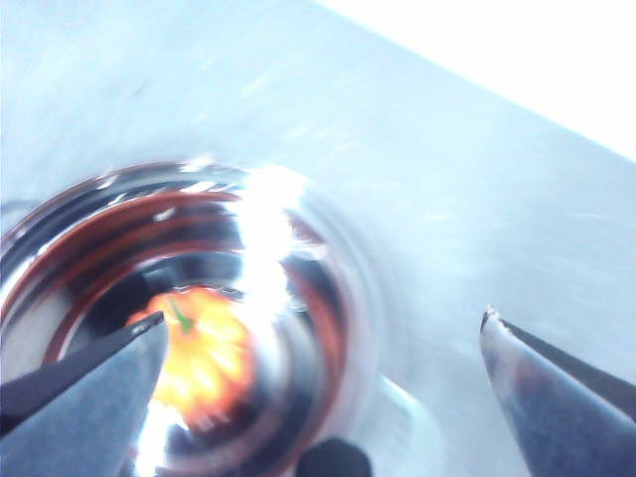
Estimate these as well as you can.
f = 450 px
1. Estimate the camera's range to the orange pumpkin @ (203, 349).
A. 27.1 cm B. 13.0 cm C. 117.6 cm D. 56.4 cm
A.
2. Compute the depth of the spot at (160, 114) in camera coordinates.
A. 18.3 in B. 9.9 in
A.
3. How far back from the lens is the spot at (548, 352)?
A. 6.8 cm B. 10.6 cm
B.
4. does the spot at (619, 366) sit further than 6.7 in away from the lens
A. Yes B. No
A.
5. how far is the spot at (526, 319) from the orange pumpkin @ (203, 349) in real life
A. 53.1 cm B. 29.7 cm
B.
